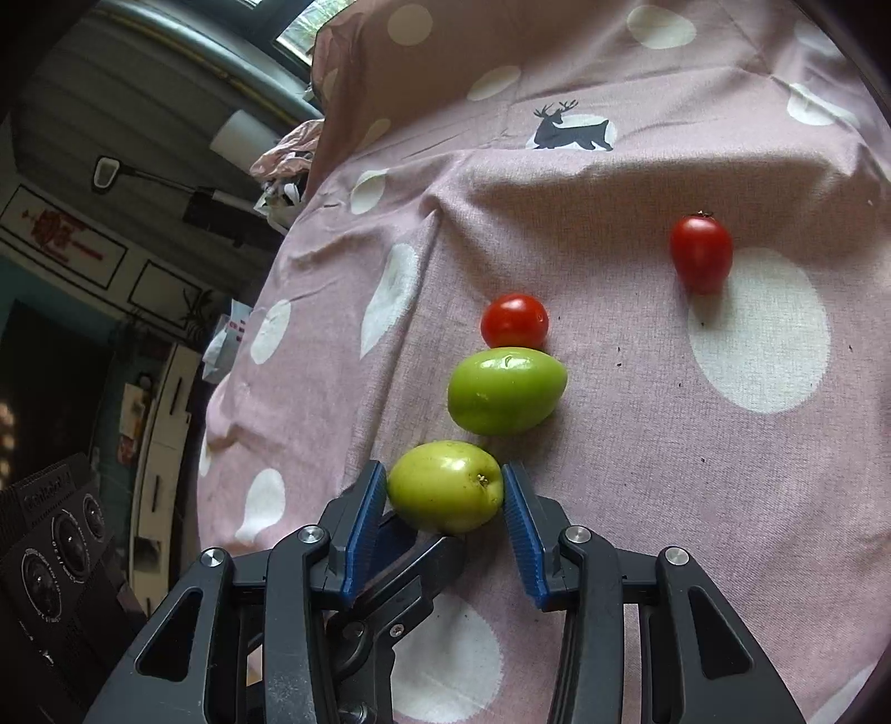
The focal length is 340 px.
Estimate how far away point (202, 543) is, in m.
0.28
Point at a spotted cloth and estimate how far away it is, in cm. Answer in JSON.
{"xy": [667, 500], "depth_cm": 9.2}
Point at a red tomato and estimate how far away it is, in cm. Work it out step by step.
Position in the image: (513, 321)
Edge pixels: (481, 319), (549, 322)
Span in the image = sqrt((549 - 481)**2 + (322 - 319)**2) = 68 px
Real span ~ 2.8 cm
Distance = focal length * real span / span in the image = 340 * 2.8 / 68 = 14.0 cm
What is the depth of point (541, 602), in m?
0.06
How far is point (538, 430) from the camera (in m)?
0.13
